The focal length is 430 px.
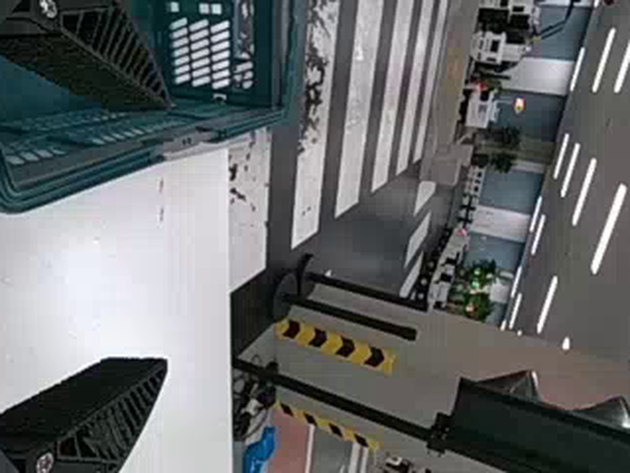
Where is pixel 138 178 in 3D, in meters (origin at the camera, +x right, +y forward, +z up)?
(-0.199, 0.488, 0.066)

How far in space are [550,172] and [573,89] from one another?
231.4 cm

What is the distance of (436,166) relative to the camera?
20.813 ft

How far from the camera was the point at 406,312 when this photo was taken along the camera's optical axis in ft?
10.538

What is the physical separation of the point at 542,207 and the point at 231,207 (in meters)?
12.120

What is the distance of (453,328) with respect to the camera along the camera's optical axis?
2952mm

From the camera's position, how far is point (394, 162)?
476.1cm

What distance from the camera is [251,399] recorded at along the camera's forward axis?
261.2cm

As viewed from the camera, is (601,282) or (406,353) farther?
(601,282)

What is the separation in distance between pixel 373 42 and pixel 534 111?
11.155 m

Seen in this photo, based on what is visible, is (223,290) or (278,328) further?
(278,328)

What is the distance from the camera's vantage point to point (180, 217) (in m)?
0.566

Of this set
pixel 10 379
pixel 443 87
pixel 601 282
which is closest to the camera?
pixel 10 379

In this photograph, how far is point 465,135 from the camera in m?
8.608

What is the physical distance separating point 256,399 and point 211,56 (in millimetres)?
2538

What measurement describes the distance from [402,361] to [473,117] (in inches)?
271.55

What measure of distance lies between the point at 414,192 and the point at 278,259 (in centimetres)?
411.2

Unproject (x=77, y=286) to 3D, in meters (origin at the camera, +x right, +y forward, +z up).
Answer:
(-0.245, 0.447, -0.052)

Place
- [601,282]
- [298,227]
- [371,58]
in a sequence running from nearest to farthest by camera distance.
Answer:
[298,227] → [371,58] → [601,282]

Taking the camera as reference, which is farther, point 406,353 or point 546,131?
point 546,131

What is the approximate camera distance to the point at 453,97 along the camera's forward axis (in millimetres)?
6541

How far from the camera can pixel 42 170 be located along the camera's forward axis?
23.6cm

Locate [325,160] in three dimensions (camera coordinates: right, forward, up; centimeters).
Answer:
(7.7, 293.2, 52.1)
